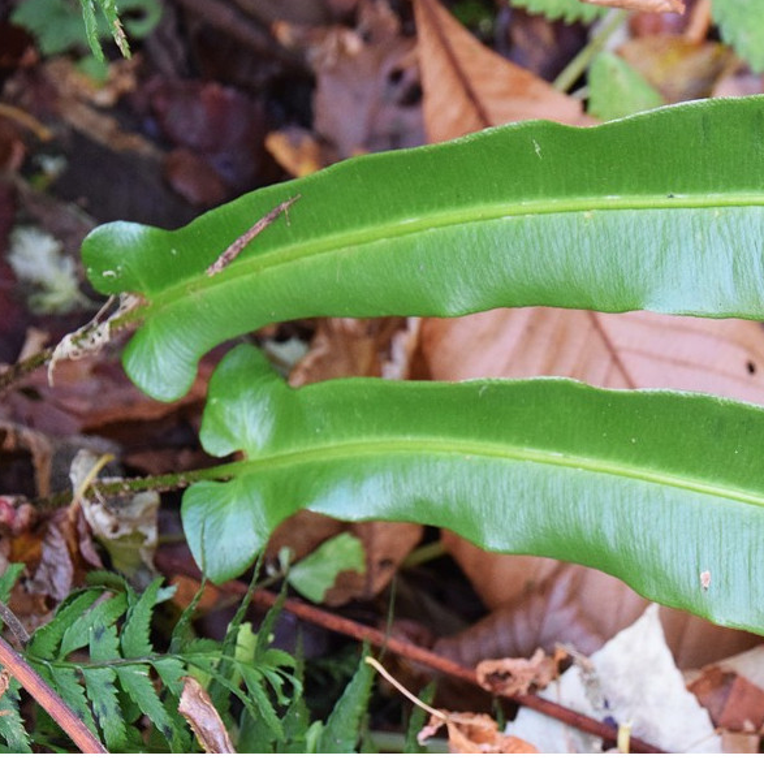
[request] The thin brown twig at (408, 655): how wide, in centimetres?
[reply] Approximately 0.4 centimetres.
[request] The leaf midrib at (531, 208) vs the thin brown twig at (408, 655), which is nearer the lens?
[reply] The leaf midrib.
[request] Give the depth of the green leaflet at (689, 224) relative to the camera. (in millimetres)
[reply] Approximately 243 millimetres.
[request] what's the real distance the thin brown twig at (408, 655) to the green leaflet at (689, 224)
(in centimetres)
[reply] Approximately 12.0 centimetres.
